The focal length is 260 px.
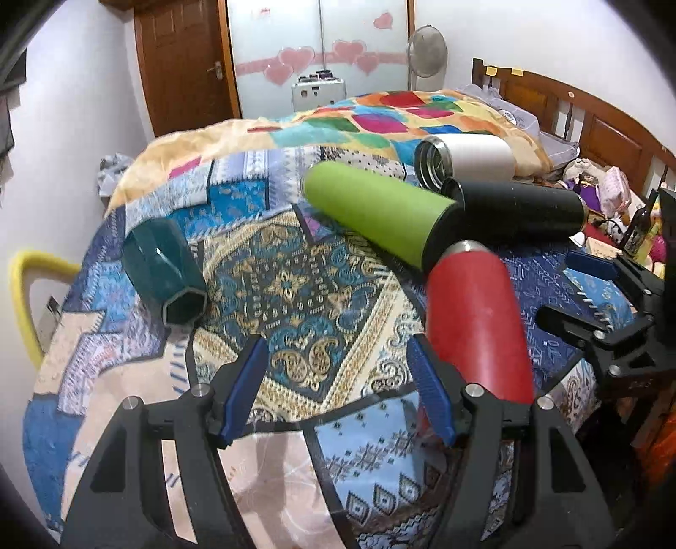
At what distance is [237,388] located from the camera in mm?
77

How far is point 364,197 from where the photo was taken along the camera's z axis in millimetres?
220

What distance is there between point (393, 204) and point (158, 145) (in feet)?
2.559

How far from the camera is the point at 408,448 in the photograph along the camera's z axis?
0.113 meters

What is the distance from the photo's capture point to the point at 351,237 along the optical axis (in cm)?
25.7

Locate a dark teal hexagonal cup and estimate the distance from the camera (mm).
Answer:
(165, 270), 170 mm

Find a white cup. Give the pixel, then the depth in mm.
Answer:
(469, 163), 261 mm

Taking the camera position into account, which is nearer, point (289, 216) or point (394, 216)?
point (394, 216)

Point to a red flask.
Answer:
(478, 321)

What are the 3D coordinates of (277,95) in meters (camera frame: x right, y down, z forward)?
(-0.479, -1.373, 1.639)

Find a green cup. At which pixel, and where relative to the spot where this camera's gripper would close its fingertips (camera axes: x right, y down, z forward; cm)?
(376, 216), offset (3.1, -8.1, 8.0)

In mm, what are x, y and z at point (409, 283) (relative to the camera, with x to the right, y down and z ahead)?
(57, 9, 207)

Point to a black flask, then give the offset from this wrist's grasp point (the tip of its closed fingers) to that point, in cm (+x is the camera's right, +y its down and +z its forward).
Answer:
(520, 211), offset (17.7, -9.4, 7.4)

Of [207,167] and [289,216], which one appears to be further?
[207,167]

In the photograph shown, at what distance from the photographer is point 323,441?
0.125 metres

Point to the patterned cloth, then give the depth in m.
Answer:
(304, 296), 0.210 m

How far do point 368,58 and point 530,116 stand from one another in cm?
142.7

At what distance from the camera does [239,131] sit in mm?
609

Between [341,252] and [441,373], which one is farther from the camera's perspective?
[341,252]

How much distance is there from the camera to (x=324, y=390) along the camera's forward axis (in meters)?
0.149

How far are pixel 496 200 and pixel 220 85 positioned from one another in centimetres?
267.6

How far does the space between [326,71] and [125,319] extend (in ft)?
6.315

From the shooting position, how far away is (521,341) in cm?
9.9
